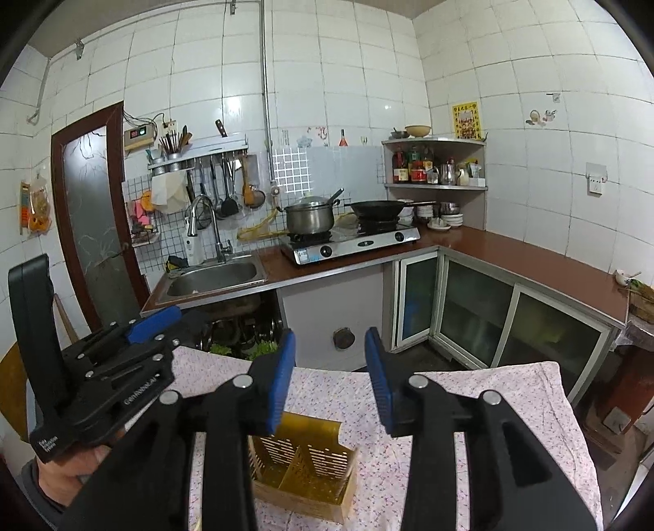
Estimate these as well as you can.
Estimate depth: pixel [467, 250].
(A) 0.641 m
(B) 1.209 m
B
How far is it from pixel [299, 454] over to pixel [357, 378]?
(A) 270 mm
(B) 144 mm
A
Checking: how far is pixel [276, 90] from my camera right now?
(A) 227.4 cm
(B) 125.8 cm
B
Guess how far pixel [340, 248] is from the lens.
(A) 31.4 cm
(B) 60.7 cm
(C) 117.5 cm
C
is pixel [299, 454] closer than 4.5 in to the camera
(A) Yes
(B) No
B
